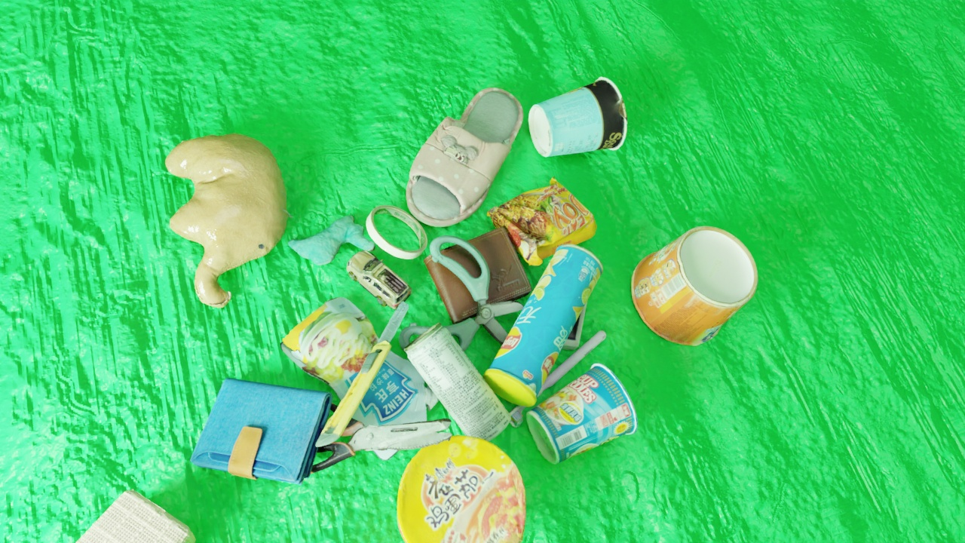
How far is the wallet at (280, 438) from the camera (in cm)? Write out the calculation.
Edge pixels: (204, 427), (317, 448)
Actual size parallel to the image plane ≈ 12.6 cm
Size in the image = √((317 - 204)² + (448 - 427)²) = 115 px
Focal length ≈ 690 px
Depth = focal length · actual size / size in the image = 690 · 12.6 / 115 = 75.6 cm
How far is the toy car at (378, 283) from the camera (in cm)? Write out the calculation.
Edge pixels: (352, 257), (403, 301)
Actual size parallel to the image plane ≈ 8.8 cm
Size in the image = √((403 - 352)² + (301 - 257)²) = 67 px
Depth = focal length · actual size / size in the image = 690 · 8.8 / 67 = 90.6 cm
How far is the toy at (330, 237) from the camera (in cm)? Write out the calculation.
Edge pixels: (299, 255), (363, 227)
Actual size parallel to the image plane ≈ 9.0 cm
Size in the image = √((363 - 299)² + (255 - 227)²) = 70 px
Depth = focal length · actual size / size in the image = 690 · 9.0 / 70 = 88.7 cm
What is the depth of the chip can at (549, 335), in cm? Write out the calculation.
Edge pixels: (584, 248), (502, 399)
Actual size parallel to the image plane ≈ 21.8 cm
Size in the image = √((584 - 502)² + (399 - 248)²) = 172 px
Depth = focal length · actual size / size in the image = 690 · 21.8 / 172 = 87.5 cm
